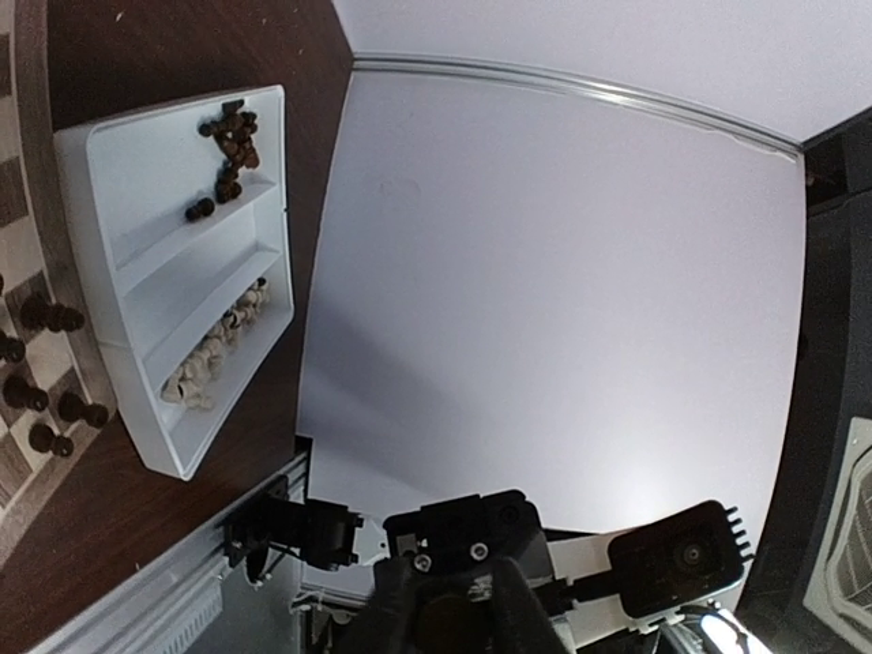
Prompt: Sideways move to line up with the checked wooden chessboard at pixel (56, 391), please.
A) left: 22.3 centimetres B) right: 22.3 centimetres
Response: A

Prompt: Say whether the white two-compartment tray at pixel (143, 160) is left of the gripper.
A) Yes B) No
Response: A

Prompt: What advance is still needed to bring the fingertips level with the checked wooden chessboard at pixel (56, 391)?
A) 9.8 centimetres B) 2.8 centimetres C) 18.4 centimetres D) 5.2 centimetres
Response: A

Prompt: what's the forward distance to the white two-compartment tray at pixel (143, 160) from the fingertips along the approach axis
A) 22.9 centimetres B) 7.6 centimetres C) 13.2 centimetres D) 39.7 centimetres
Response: A

